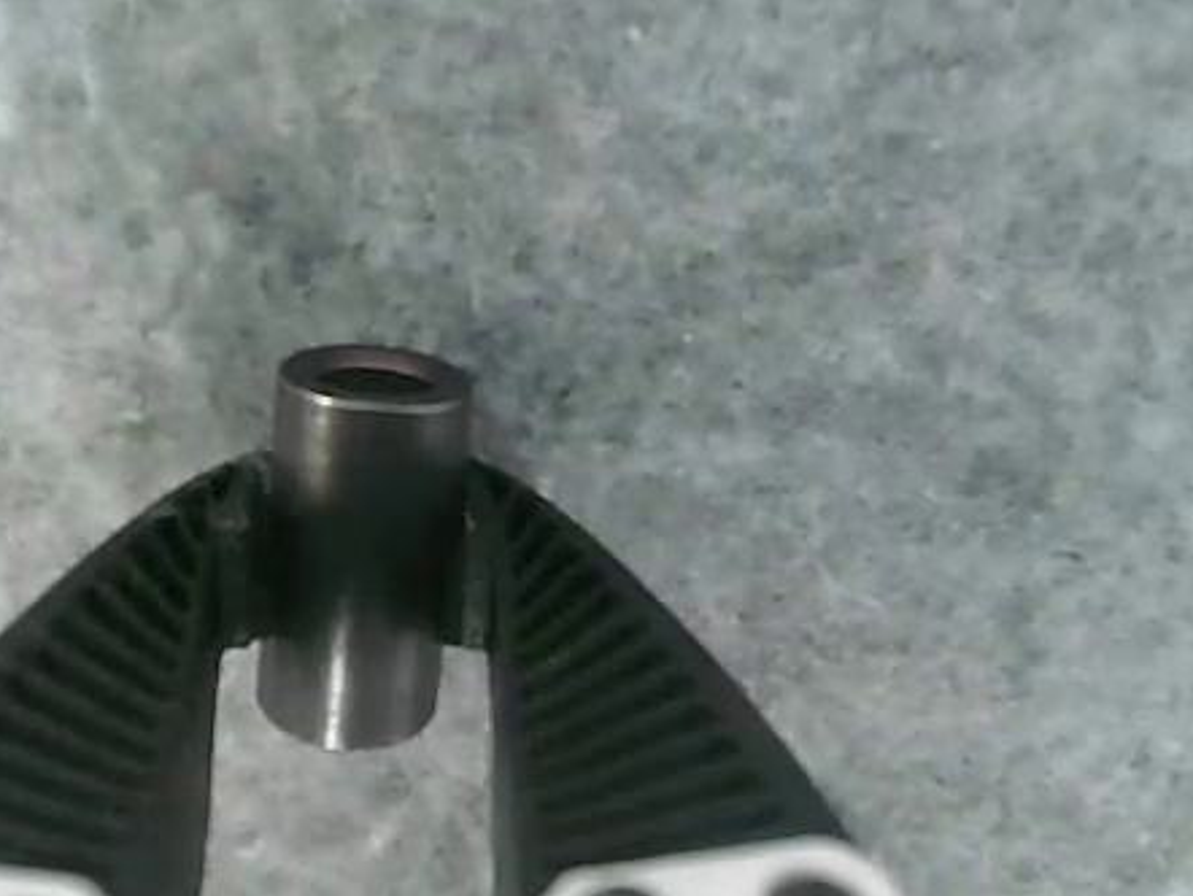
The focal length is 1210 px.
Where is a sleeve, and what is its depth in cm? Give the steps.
Pixel: (357, 584)
Opposite edges: (363, 346), (363, 748)
Apparent size = 748 - 346 = 402 px
Physical size ~ 3.8 cm
Distance = focal length * physical size / apparent size = 1210 * 3.8 / 402 = 11.4 cm
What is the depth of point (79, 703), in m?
0.091
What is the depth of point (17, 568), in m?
0.133
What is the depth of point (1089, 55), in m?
0.114
